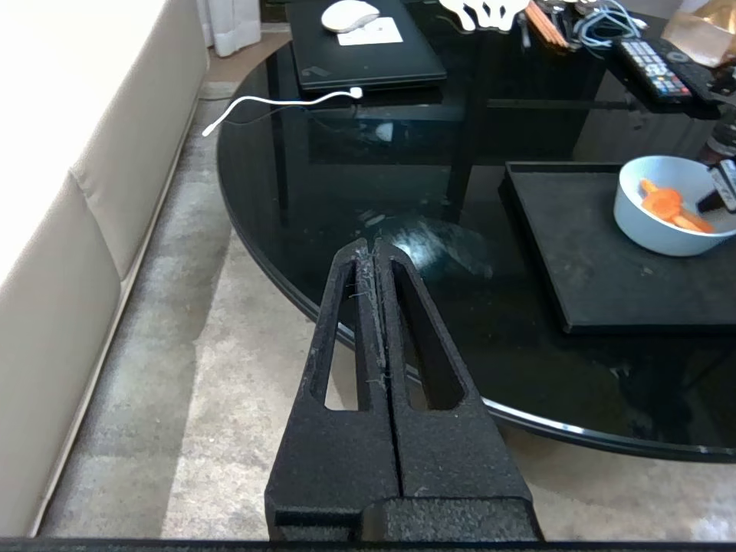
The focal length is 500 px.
Pixel (684,152) further away than pixel (670,236)?
Answer:
Yes
Along the viewing direction, how far away is pixel (529,340) in inches?
Answer:
Approx. 18.5 inches
Okay, pixel (691,372) versus pixel (232,147): which one's closer to the camera?
Answer:
Pixel (691,372)
Which is closest to the camera between pixel (149,411) and pixel (21,315)?
Answer:
Pixel (21,315)
